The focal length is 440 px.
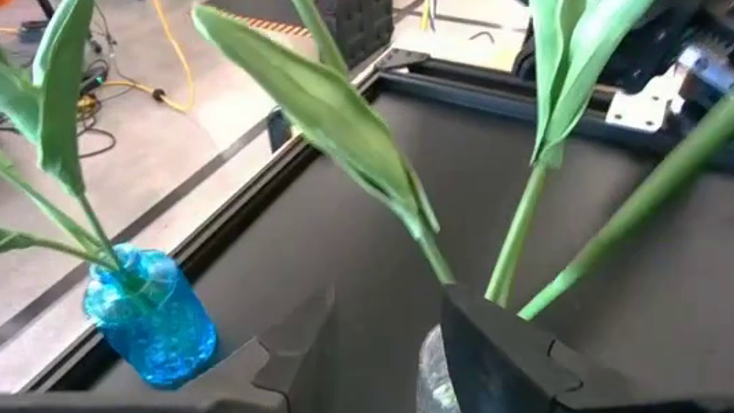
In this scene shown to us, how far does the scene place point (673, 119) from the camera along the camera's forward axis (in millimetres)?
473

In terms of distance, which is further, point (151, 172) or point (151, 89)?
point (151, 89)

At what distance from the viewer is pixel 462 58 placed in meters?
0.623

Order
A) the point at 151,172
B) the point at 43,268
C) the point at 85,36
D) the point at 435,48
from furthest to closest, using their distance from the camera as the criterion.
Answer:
the point at 151,172 → the point at 43,268 → the point at 435,48 → the point at 85,36

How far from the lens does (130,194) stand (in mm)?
1816

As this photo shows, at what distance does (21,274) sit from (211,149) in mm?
880

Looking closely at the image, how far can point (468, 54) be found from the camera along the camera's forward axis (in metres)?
0.631

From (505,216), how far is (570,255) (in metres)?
0.066

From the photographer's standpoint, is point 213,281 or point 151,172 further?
point 151,172

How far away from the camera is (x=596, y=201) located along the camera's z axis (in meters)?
0.424

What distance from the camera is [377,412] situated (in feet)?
0.965

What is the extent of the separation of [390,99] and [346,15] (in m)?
1.849

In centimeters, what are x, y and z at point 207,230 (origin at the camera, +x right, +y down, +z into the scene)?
(-14.9, 2.2, 40.4)

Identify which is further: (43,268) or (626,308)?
(43,268)

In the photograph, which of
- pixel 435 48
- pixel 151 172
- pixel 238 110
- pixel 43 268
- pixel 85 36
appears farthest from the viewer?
pixel 238 110

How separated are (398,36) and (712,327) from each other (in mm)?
2646

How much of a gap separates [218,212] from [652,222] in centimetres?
39.8

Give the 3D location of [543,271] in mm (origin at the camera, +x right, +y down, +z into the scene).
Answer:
(146, 54, 370)

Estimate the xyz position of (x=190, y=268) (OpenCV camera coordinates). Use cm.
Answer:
(-15.7, 5.5, 38.6)

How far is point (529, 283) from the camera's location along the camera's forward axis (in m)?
0.362

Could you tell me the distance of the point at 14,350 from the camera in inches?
50.26

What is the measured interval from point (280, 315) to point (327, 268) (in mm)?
58

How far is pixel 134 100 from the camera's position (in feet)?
7.875
